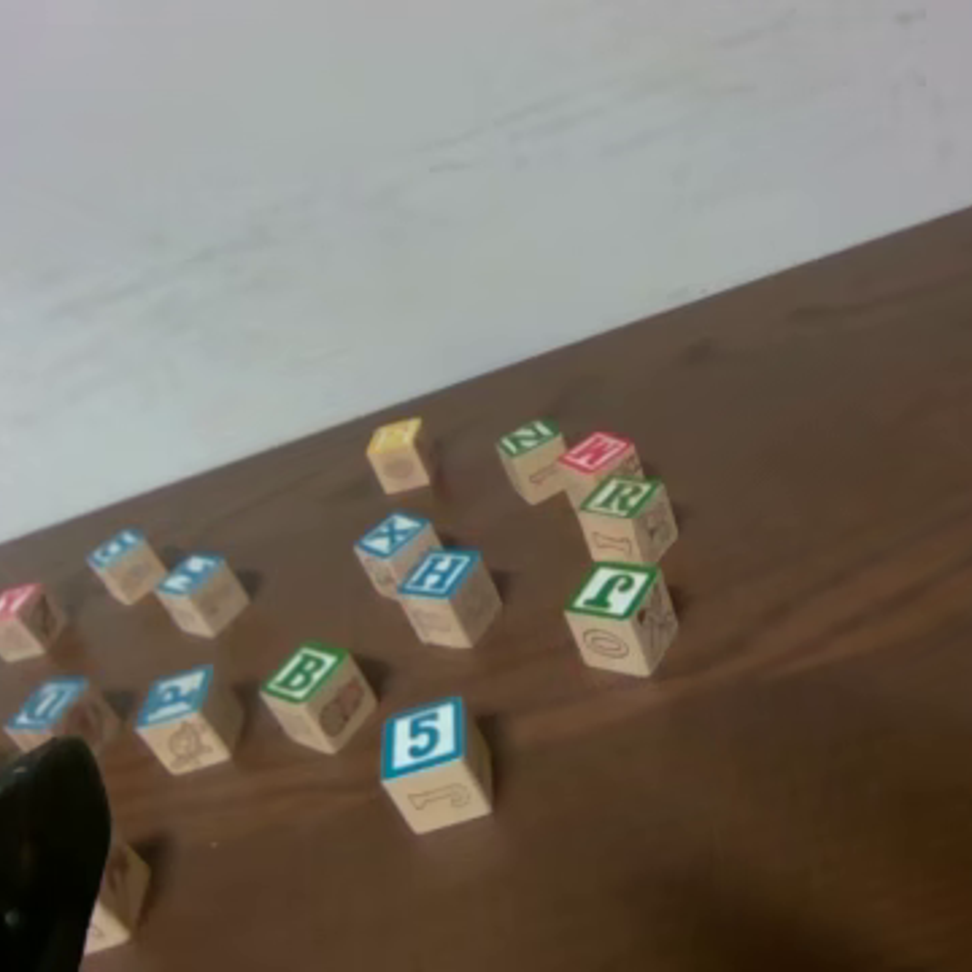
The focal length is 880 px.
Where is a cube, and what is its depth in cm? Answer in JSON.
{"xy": [625, 622], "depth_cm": 32.1}
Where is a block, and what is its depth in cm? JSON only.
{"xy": [433, 741], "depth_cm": 30.1}
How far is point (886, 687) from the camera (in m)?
0.295
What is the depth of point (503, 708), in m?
0.346
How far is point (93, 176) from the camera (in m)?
0.541
